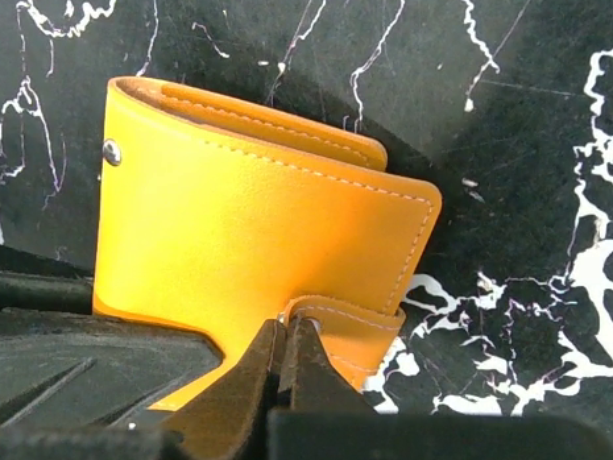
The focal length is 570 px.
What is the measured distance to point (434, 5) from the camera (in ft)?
0.39

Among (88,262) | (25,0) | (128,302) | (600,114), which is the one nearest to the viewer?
(600,114)

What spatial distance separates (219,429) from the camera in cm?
7.5

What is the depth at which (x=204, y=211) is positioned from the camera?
0.14 meters

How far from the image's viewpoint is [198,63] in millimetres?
157

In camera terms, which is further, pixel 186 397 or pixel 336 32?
pixel 186 397

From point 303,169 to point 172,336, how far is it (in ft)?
0.21

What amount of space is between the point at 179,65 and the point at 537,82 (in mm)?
94

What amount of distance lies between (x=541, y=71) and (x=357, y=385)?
0.310ft

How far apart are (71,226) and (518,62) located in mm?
172

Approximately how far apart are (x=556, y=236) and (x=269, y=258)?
0.07 meters

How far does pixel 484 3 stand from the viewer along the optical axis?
0.12 meters

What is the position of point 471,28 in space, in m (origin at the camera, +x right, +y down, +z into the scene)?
(0.034, -0.041, 0.118)

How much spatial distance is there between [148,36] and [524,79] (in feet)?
0.33

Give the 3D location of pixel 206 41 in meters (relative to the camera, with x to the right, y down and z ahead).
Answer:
(-0.026, -0.049, 0.153)

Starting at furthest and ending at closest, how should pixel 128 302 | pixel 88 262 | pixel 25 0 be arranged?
pixel 88 262, pixel 25 0, pixel 128 302

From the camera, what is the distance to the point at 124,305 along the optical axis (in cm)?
16.0

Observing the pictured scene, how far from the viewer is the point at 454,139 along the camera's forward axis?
0.13 meters

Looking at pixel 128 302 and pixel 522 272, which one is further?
pixel 128 302

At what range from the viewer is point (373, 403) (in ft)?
0.58

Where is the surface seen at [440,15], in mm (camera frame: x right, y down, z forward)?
(28, -44, 120)

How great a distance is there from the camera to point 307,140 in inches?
5.43

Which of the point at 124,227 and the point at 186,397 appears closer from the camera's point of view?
the point at 124,227
